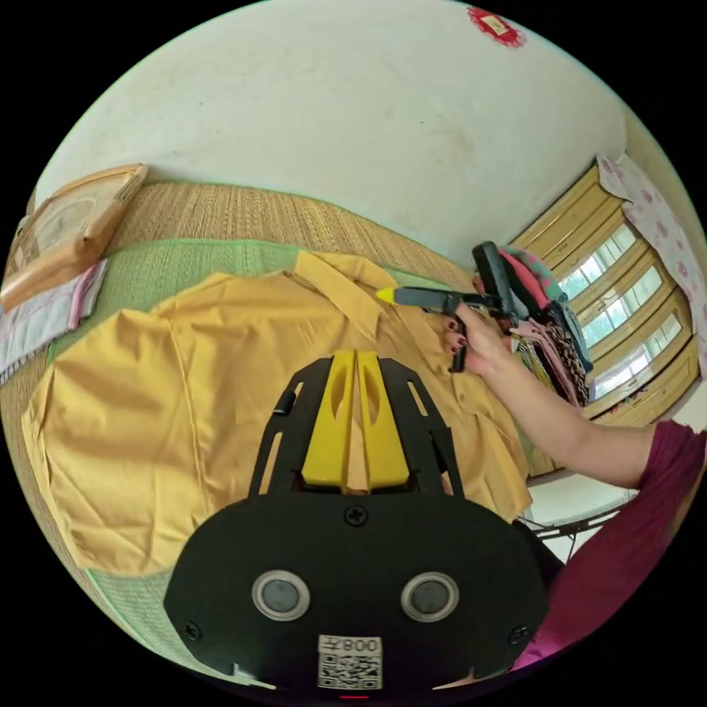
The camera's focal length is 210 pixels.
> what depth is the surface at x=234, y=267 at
0.266 metres
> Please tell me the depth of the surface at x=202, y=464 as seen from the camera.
0.139 metres
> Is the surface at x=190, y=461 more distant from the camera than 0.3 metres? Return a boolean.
false
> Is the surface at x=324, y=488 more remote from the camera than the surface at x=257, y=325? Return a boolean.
false
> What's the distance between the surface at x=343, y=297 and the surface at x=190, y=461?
0.294 metres
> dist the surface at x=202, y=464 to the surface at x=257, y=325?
0.166 metres
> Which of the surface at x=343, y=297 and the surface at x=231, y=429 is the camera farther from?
the surface at x=343, y=297
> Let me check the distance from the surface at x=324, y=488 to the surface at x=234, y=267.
0.324 metres
